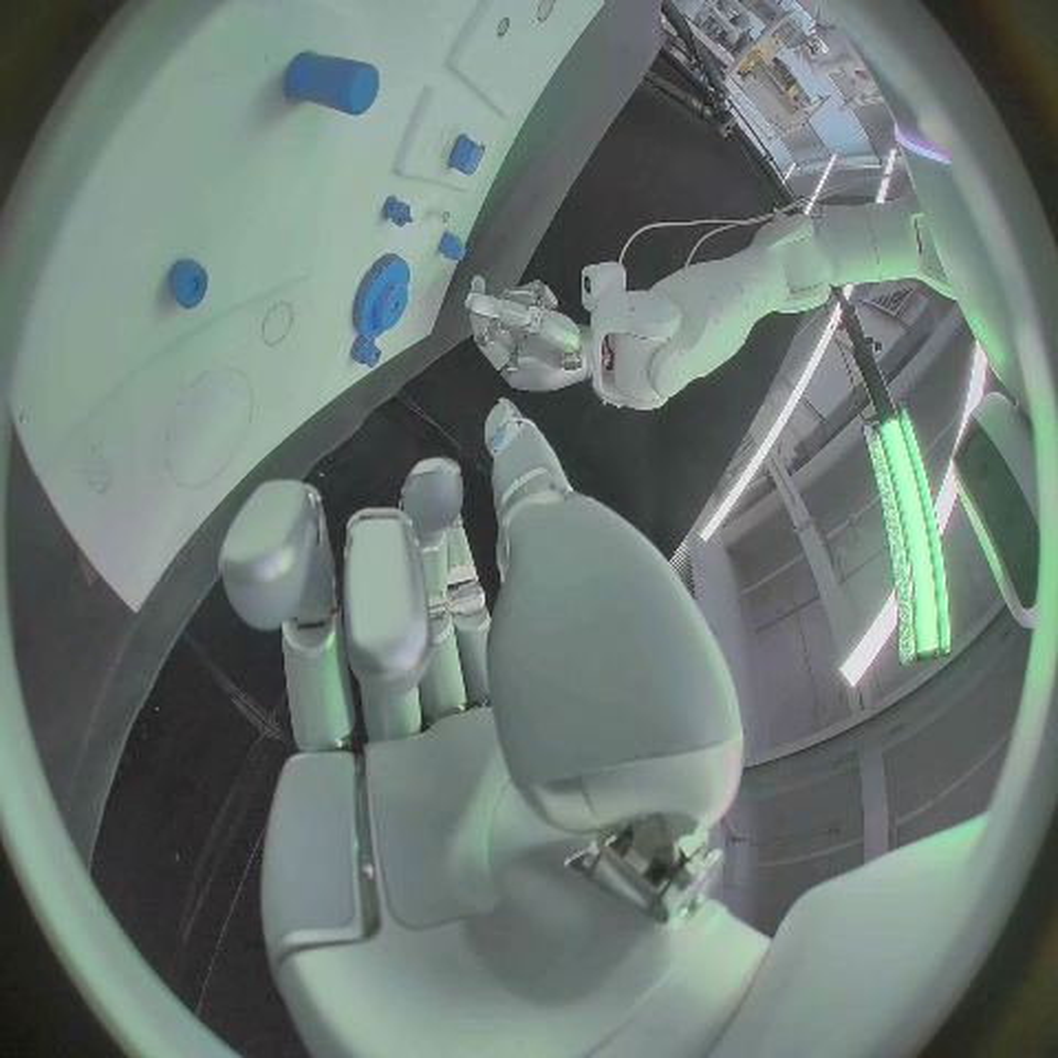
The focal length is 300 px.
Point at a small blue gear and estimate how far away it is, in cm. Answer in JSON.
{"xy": [384, 292], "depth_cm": 19.4}
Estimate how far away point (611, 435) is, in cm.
108.7
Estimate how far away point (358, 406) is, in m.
0.300
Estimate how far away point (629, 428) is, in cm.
107.6
